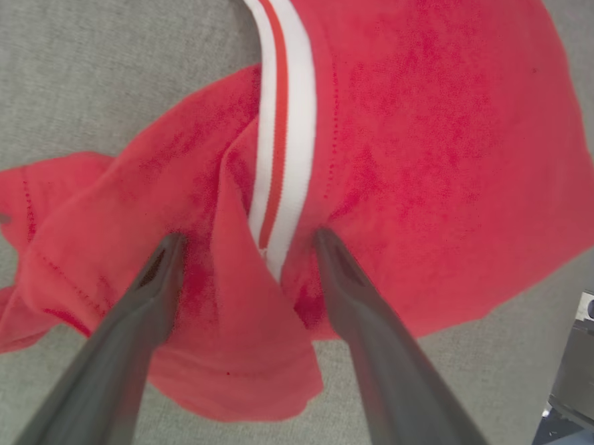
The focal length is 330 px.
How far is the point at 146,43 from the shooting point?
0.139m

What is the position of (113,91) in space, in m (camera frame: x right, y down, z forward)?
(-0.082, -0.059, 0.137)

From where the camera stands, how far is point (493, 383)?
189 mm

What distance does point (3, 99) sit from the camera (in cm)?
13.0

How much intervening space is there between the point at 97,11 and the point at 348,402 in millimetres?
219

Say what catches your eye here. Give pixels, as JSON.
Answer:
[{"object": "red garment", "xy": [408, 155]}]

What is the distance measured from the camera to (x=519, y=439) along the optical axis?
7.75 inches

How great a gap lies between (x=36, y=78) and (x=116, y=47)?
0.038 metres

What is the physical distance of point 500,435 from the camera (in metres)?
0.193

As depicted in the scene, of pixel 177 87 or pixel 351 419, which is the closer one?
pixel 177 87

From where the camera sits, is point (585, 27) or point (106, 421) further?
point (585, 27)

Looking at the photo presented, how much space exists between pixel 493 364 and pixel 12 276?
0.247 metres

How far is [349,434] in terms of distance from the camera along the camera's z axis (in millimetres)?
164

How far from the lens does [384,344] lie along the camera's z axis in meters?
0.070

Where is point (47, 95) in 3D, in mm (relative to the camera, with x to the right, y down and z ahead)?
(-111, -57, 132)

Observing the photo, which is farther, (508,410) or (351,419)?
(508,410)

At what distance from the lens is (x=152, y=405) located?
5.59 inches

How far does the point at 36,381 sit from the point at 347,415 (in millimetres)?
146
